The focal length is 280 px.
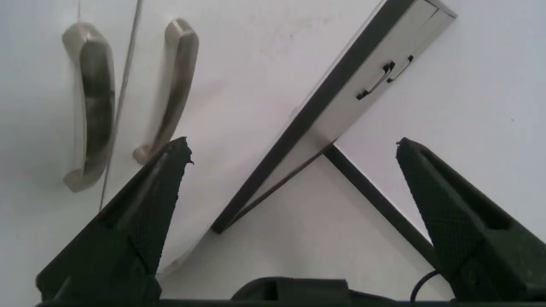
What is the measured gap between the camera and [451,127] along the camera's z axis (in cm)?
87.9

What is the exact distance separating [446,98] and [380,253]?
0.589 m

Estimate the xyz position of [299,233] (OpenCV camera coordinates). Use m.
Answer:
(0.098, 0.256, 0.920)

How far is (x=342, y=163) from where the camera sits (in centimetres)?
116.2

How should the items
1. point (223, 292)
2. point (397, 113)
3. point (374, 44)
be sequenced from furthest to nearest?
point (397, 113) → point (223, 292) → point (374, 44)

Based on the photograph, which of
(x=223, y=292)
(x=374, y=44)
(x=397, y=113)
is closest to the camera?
(x=374, y=44)

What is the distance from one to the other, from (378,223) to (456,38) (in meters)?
0.704

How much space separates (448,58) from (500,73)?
139mm

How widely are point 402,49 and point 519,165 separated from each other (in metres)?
0.599

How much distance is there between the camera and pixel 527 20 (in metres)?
0.698

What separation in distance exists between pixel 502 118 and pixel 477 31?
0.263m

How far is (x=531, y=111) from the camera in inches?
29.85

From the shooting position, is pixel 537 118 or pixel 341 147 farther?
pixel 341 147

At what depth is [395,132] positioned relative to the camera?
98.6cm

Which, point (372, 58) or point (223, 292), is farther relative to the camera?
point (223, 292)

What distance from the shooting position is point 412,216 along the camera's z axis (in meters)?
1.059

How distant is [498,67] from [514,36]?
0.266 feet

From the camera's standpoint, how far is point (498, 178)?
86.0 centimetres

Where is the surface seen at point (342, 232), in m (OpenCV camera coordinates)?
(0.262, 0.278, 1.007)

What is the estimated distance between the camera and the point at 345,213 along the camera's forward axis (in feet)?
3.521

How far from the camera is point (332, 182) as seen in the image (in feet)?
3.718

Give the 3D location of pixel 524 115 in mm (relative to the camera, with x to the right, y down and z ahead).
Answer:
(716, -113, 769)
